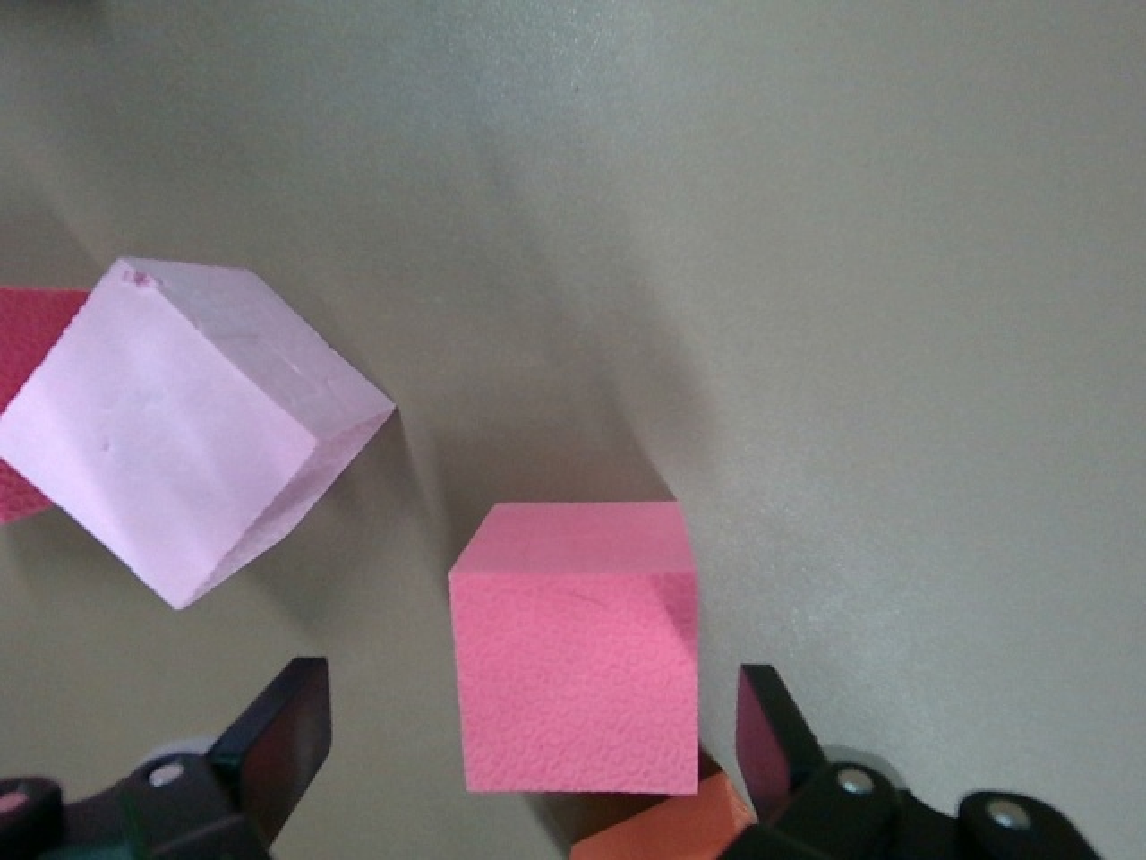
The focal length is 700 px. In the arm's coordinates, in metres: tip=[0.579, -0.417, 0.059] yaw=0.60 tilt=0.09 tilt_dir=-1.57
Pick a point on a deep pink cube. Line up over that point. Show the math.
Deep pink cube: pixel (577, 672)
Spot straight below the gripper: (536, 692)
Offset right in the image ≈ 0.010 m
Offset up in the image ≈ 0.005 m
Image right, in the arm's axes = (cos(yaw), sin(yaw)) = (cos(0.60), sin(0.60)) = (0.825, 0.565)
Image up, in the arm's axes = (-sin(yaw), cos(yaw)) = (-0.565, 0.825)
Move = offset right × image right + offset up × image up = 0.010 × (0.825, 0.565) + 0.005 × (-0.565, 0.825) = (0.005, 0.010) m
Goal = tip + move = (0.579, -0.417) + (0.005, 0.010) = (0.584, -0.407) m
Distance to move = √(0.005² + 0.010²) = 0.011 m
Lined up already (within 0.02 m)? 0.011 < 0.02, so yes
